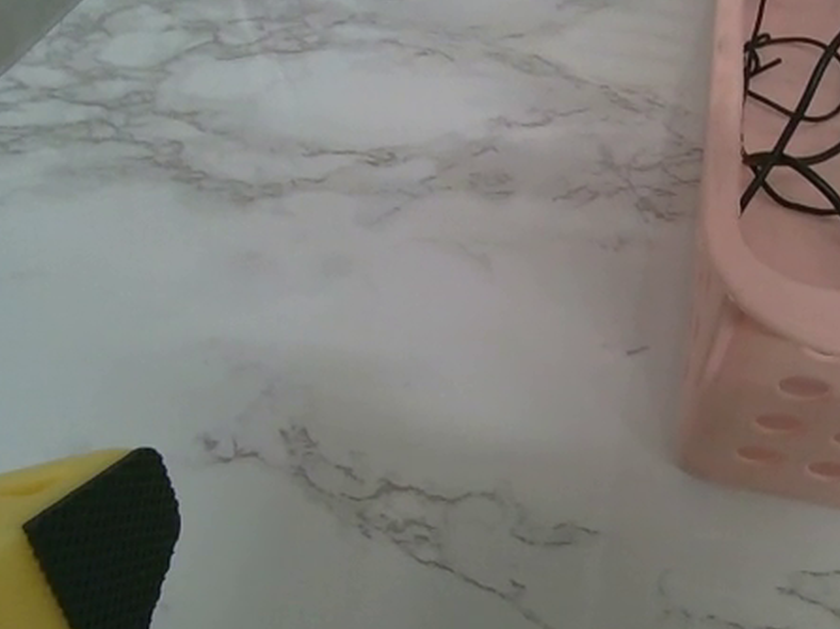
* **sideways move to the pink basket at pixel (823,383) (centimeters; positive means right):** 4.7
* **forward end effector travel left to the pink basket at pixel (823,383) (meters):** 0.027
